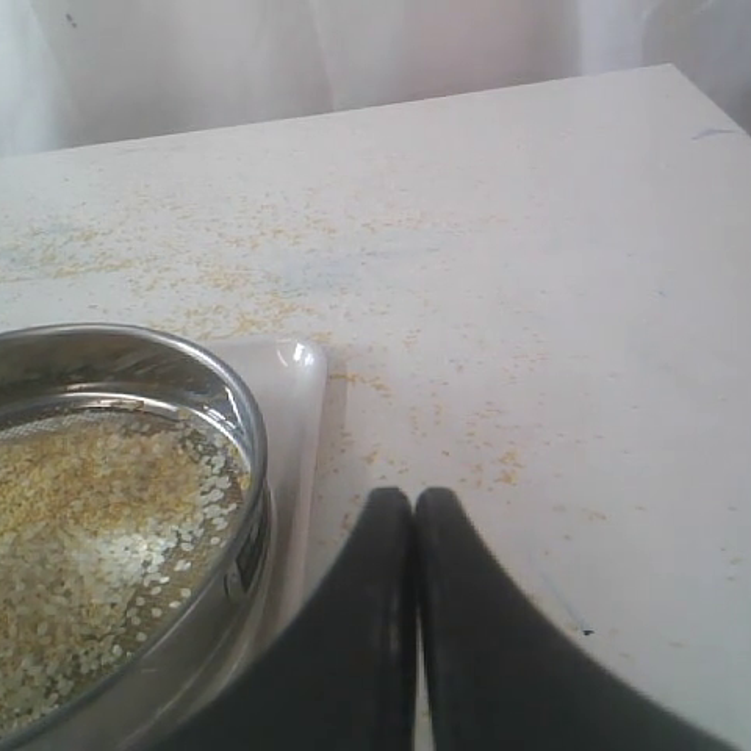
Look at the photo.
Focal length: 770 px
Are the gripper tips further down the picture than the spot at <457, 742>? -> no
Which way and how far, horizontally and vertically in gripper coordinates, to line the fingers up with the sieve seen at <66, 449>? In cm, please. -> 15.1 centimetres left / 9.7 centimetres down
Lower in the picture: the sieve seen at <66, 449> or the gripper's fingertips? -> the gripper's fingertips
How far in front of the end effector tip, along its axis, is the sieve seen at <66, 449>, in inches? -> approx. 8.6 inches
